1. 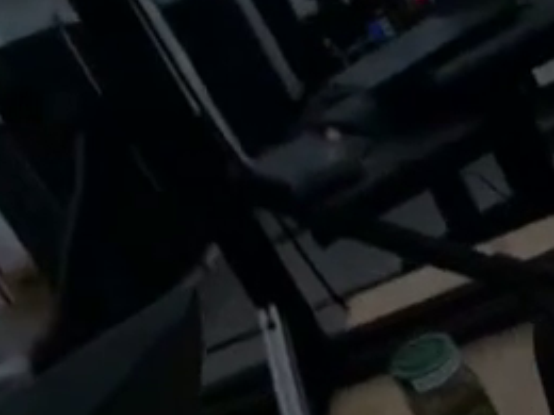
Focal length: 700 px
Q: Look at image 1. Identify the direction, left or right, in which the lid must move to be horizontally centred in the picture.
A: left
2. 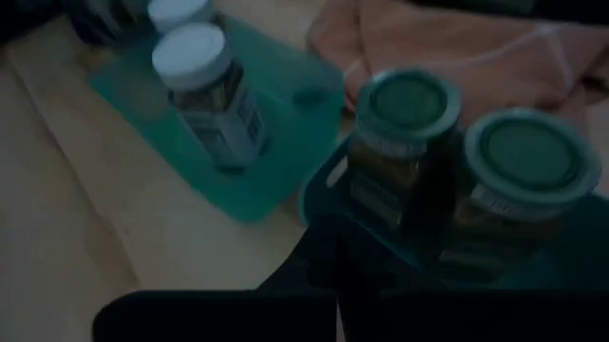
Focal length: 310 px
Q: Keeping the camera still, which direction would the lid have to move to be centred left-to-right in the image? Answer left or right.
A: right
